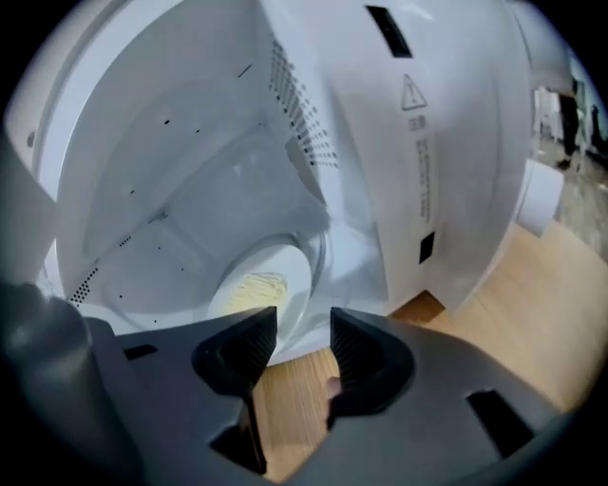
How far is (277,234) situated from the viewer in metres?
0.226

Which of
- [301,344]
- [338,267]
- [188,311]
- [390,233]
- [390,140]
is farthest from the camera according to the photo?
[188,311]

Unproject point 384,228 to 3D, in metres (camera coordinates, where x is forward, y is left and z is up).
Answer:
(0.056, -0.034, 0.005)

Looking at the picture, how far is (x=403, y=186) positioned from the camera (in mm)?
46

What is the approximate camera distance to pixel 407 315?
100mm

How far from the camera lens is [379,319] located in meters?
0.069

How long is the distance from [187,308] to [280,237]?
20.3cm

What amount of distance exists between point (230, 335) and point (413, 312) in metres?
0.137

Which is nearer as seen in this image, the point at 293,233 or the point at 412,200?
the point at 412,200

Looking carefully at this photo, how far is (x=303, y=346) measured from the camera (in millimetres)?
99

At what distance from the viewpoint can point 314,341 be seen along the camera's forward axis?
0.322 feet

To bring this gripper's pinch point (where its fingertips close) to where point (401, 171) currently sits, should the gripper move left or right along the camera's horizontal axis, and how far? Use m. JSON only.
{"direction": "right", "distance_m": 0.042}

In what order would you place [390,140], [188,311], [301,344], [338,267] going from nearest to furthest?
[390,140], [301,344], [338,267], [188,311]

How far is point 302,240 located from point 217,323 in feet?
0.453

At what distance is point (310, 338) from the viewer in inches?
3.89

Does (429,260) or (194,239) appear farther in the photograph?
(194,239)

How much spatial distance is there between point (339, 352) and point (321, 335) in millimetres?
20

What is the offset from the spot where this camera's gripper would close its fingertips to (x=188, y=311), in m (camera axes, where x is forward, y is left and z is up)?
(0.080, 0.186, -0.067)

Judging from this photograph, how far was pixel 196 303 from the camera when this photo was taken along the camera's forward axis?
7.88 inches

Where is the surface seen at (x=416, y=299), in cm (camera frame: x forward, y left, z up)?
(10.4, -10.0, -5.3)

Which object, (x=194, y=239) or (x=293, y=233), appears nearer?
(x=293, y=233)

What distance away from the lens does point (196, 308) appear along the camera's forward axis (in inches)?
7.58

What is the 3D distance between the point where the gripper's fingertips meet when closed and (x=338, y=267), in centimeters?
5.0

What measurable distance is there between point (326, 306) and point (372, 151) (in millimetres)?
108

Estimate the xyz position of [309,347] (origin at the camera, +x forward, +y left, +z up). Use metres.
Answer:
(0.100, -0.004, -0.087)

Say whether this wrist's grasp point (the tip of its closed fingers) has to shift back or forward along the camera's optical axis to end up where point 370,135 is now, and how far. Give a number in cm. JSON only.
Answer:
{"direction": "back", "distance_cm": 7.0}

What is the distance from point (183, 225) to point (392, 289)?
1.276 ft
